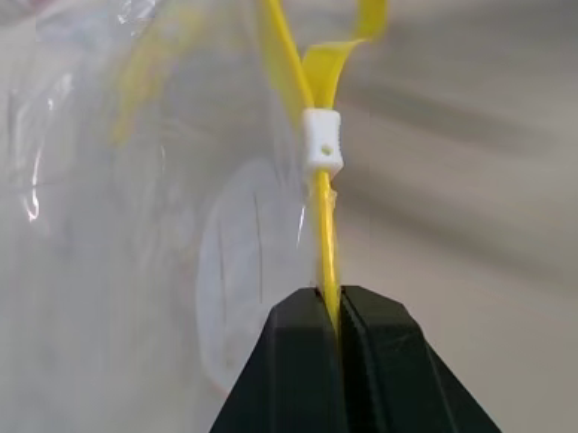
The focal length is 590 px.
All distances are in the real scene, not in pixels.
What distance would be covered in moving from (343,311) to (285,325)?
11mm

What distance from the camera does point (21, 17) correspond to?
1.257ft

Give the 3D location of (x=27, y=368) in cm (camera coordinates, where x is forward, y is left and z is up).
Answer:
(19.2, 8.8, -5.1)

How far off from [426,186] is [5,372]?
154 millimetres

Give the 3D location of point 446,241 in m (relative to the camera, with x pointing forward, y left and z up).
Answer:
(0.175, -0.046, -0.008)

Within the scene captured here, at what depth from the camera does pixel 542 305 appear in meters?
0.154

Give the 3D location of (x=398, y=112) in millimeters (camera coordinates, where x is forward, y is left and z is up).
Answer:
(214, -39, 37)

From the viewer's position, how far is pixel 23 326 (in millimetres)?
205

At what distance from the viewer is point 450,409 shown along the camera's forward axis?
6.6 centimetres

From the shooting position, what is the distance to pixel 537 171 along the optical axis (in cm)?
18.1

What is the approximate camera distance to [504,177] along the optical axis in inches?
7.23

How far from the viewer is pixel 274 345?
0.240 feet

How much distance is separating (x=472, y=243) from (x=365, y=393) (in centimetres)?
11.3

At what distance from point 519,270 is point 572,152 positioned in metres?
0.045

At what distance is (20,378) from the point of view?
0.191m

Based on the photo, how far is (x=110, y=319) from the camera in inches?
7.63
